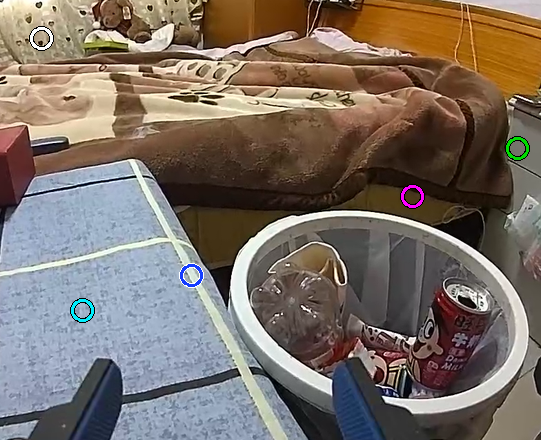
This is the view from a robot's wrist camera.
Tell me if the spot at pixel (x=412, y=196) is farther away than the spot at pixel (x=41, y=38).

no

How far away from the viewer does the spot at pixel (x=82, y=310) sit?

26.9 centimeters

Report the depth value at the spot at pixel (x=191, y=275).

31.4 centimeters

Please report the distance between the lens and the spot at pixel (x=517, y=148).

94.0 centimeters

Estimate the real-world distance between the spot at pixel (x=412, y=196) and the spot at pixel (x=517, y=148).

33.8 centimeters

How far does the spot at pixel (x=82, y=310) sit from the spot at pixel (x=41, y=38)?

256.2 centimeters

